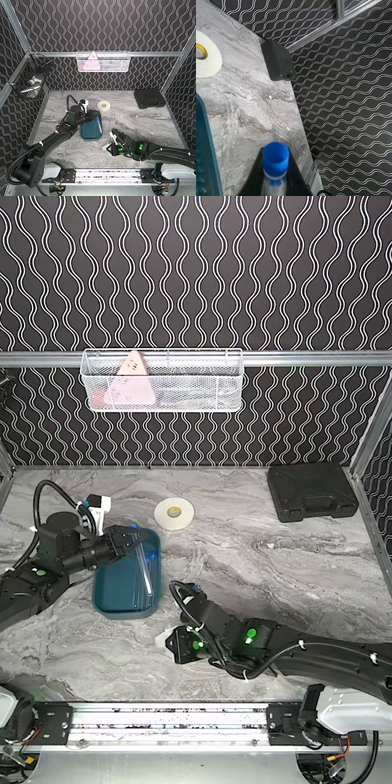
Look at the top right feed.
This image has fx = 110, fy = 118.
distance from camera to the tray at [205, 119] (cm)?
16.3 cm
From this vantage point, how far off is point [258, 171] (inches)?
2.7 in
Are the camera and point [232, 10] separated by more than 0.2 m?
yes
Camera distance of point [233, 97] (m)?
0.301 m
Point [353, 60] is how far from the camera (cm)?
66.8 cm
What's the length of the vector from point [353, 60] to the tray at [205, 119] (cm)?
72.9 cm
